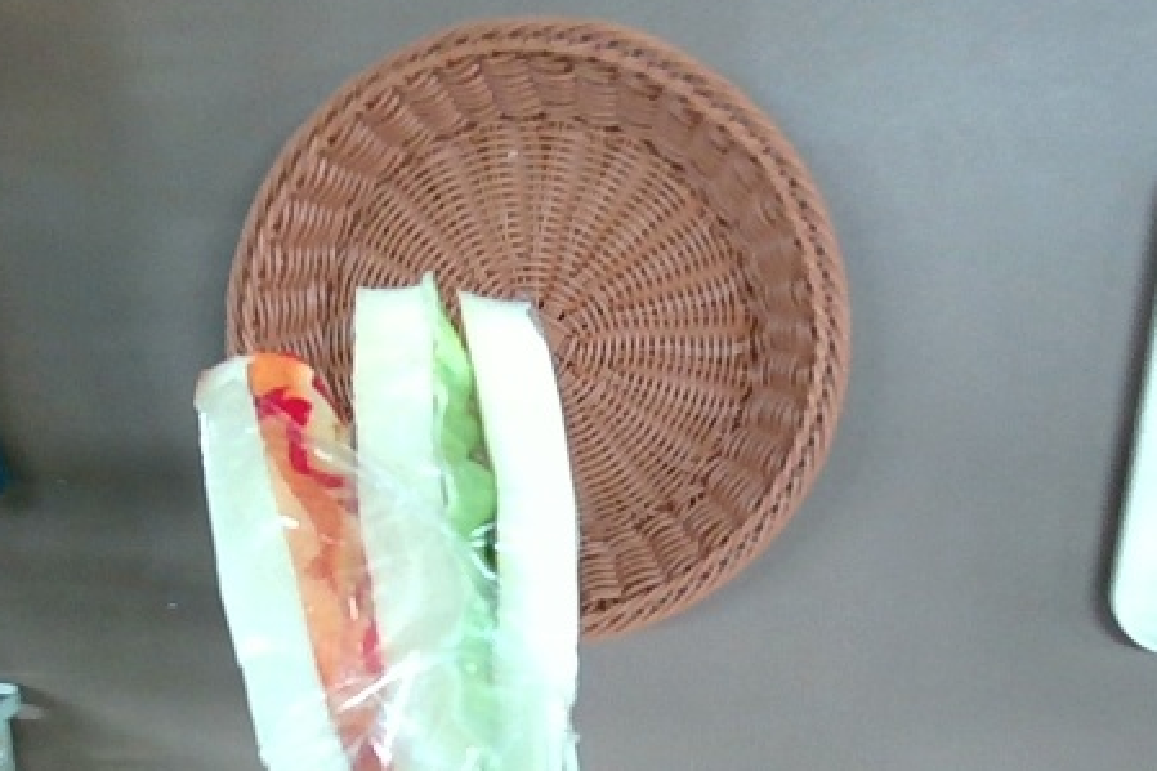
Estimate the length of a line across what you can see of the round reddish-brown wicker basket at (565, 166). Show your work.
Real span: about 28.2 cm
Edge pixels: (333, 97), (810, 482)
Apparent span = sqrt((810 - 333)^2 + (482 - 97)^2) = 613 px
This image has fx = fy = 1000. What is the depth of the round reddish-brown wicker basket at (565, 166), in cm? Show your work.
Distance from the camera = focal length * real span / apparent span = 1000 * 28.2 / 613 = 46.0 cm
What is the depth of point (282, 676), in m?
0.123
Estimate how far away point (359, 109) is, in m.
0.452
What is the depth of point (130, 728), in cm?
59.4
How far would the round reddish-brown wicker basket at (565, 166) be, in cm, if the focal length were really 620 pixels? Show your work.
Distance from the camera = focal length * real span / apparent span = 620 * 28.2 / 613 = 28.5 cm
